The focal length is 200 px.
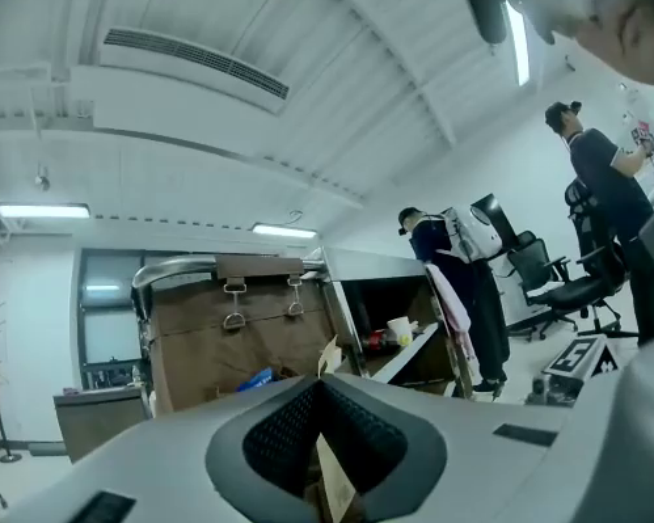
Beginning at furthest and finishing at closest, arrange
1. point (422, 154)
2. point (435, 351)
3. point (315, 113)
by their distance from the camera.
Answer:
point (422, 154), point (315, 113), point (435, 351)

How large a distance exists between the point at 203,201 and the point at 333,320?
9.020 feet

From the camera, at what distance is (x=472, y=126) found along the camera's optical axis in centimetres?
262.3

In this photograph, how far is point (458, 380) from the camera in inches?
31.55

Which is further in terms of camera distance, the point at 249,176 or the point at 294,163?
the point at 294,163

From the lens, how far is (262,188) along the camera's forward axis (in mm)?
2594

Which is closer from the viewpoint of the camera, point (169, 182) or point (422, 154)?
point (169, 182)

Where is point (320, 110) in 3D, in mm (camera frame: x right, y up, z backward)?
(-66, 1739, -1986)

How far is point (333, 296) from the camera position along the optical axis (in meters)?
0.38

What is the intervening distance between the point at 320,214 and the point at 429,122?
7.998 feet

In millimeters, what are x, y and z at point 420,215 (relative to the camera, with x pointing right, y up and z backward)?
(819, 411, -1645)

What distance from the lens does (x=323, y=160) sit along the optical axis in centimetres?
279.7

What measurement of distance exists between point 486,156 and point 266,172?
3.57 meters

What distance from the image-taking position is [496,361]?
1109 mm

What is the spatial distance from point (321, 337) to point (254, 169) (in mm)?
2431

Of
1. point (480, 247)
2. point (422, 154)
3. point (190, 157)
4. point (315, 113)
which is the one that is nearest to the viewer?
point (480, 247)

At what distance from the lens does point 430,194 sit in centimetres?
336.5

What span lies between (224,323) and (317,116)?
100.54 inches

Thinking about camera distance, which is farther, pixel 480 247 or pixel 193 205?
pixel 193 205

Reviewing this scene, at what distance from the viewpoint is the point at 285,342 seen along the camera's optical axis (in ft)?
0.96

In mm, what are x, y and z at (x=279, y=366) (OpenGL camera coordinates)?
(-71, -158, -269)

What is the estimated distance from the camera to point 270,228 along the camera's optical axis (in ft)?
11.55

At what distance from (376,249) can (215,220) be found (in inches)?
117.63
